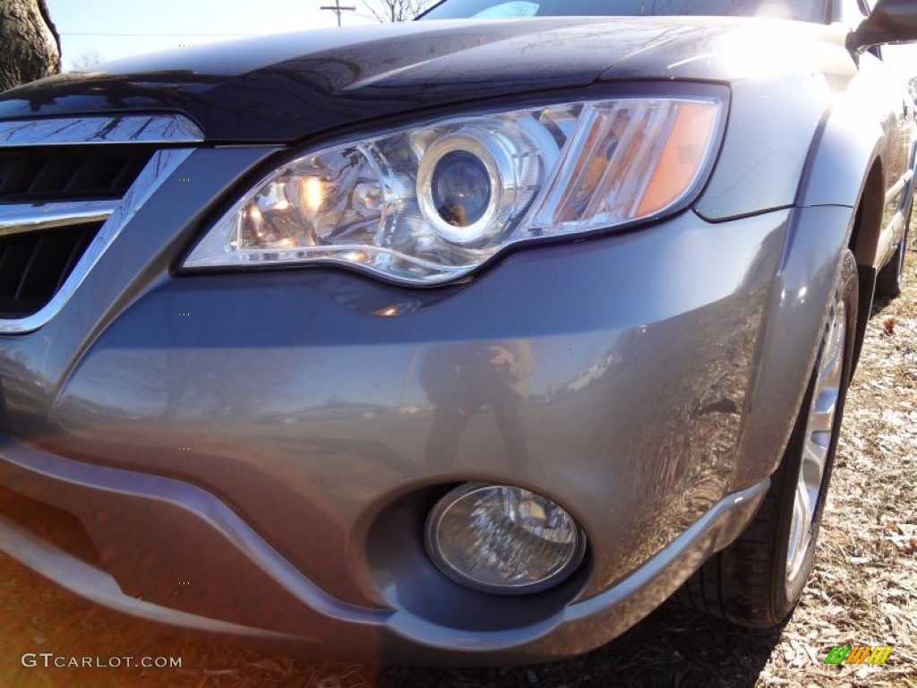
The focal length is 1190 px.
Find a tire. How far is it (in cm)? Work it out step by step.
Pixel: (792, 493)
Opposite edges: (737, 622), (855, 264)
Size in the image = sqrt((855 - 737)^2 + (622 - 264)^2) = 377 px
Physical size: about 46.6 cm
Depth = focal length * physical size / size in the image = 1190 * 46.6 / 377 = 147.1 cm
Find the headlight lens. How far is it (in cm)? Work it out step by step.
Pixel: (470, 189)
Opposite edges: (192, 252), (716, 134)
Size in the image = sqrt((716 - 192)^2 + (252 - 134)^2) = 537 px
Physical size: about 55.5 cm
Depth = focal length * physical size / size in the image = 1190 * 55.5 / 537 = 123.0 cm
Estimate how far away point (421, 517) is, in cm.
124.3
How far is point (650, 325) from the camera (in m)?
1.143
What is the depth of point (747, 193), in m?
1.239
